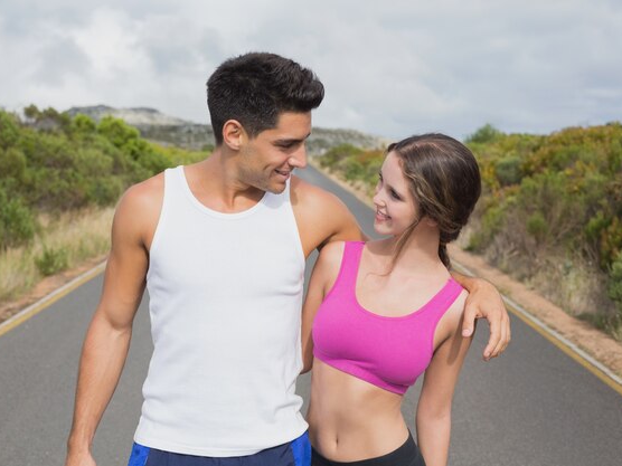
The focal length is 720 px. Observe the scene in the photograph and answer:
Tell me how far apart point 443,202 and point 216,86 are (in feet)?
2.63

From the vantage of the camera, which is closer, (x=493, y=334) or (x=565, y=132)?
(x=493, y=334)

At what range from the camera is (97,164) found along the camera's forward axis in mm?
22413

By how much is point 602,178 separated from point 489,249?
311 centimetres

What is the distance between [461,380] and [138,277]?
5034mm

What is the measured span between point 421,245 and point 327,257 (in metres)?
0.32

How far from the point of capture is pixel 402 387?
228cm

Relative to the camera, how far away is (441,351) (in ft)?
7.39

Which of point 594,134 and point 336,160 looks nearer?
point 594,134

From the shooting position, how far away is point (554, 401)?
6101 millimetres

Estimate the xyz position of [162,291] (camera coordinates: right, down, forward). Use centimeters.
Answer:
(-43, 17, 209)

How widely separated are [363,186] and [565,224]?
24954 millimetres

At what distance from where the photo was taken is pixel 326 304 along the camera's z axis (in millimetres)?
2294

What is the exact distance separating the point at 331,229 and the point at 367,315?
0.99 feet

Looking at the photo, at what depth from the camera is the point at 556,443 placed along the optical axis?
17.0ft

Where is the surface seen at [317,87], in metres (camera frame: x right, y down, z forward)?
(0.02, -0.45, 2.20)

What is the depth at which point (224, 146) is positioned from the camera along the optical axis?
2286mm

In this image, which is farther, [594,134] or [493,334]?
[594,134]

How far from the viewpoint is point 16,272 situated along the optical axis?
1092 cm

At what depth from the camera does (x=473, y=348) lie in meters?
7.94

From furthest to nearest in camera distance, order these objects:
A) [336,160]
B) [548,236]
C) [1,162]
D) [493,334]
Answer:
[336,160] → [1,162] → [548,236] → [493,334]

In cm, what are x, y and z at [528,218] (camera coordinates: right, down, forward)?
(427, -29, 1412)

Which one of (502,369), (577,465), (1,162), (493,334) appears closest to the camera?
(493,334)
